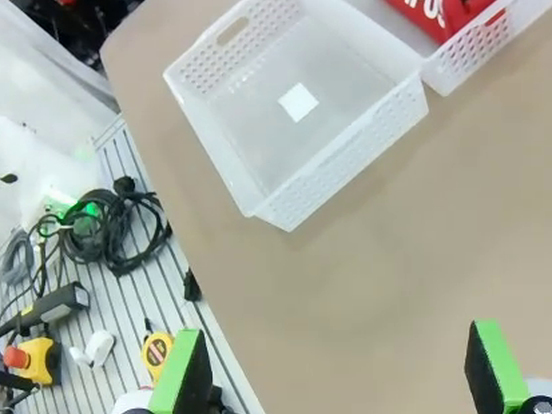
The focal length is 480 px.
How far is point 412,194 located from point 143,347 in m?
0.45

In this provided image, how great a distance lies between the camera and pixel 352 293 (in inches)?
17.32

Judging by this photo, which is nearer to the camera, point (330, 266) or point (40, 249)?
point (330, 266)

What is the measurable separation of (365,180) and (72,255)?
62.1cm

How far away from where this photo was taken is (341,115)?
530 mm

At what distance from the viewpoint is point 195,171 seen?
61.8 centimetres

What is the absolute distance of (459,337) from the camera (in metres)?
0.37

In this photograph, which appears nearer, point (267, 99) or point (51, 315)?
point (267, 99)

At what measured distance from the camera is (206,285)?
53.3 centimetres

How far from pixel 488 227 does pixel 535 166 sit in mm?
73

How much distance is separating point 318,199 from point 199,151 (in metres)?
0.21

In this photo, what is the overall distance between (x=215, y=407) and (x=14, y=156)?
0.58 m

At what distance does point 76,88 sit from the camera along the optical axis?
2.03 metres

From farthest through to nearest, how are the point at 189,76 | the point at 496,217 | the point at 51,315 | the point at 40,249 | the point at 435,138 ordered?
the point at 40,249 > the point at 51,315 > the point at 189,76 > the point at 435,138 > the point at 496,217

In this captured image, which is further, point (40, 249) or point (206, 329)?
point (40, 249)

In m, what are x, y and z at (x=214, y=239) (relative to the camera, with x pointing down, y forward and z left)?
(0.037, 0.552, 0.070)

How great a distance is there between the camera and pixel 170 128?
0.69 m

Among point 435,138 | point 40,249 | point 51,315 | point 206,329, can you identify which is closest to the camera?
point 435,138

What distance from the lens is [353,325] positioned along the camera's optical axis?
425mm

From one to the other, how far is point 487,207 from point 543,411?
345 mm

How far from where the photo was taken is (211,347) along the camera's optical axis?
25.96 inches

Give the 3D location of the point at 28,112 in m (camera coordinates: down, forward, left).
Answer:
(-0.394, 1.886, 1.071)

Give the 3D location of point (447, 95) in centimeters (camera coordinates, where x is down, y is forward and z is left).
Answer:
(-11.6, 47.1, -17.5)
